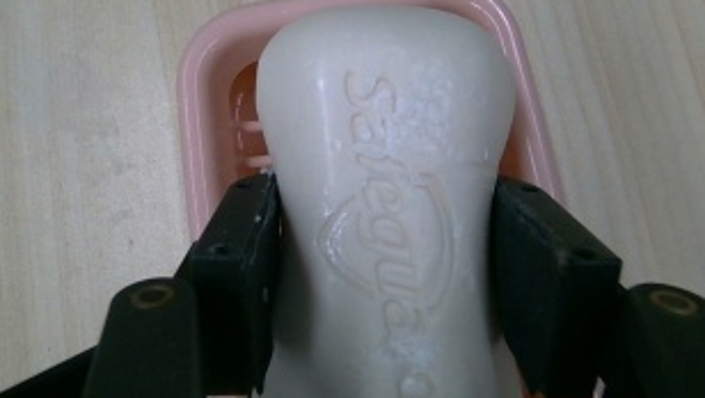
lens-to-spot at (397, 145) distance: 2.8 inches
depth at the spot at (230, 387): 2.8 inches
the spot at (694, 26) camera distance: 6.1 inches
